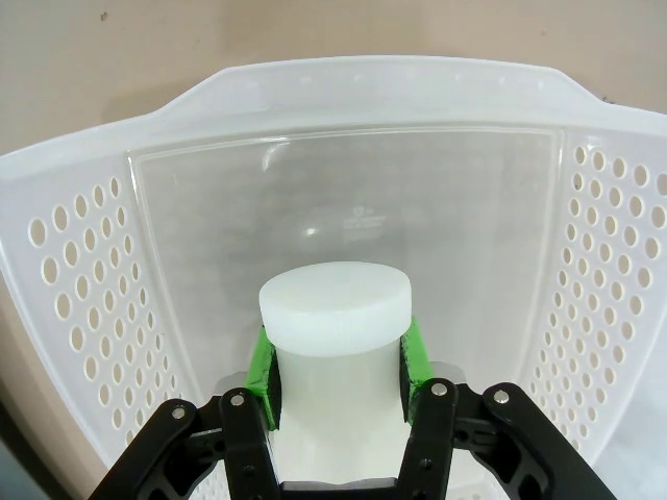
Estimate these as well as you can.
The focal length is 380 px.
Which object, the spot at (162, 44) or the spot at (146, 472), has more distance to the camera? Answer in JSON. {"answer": "spot at (162, 44)"}
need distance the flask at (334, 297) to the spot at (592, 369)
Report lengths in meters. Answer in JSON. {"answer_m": 0.124}
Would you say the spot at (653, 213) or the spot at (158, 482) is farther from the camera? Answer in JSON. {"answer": "spot at (653, 213)"}
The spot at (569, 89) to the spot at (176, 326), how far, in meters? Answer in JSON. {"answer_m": 0.176}
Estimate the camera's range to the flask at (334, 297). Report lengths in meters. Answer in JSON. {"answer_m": 0.126}
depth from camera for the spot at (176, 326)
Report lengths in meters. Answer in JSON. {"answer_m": 0.166}
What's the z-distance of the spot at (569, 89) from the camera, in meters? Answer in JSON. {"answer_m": 0.066}
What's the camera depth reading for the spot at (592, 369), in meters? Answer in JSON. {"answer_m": 0.139}
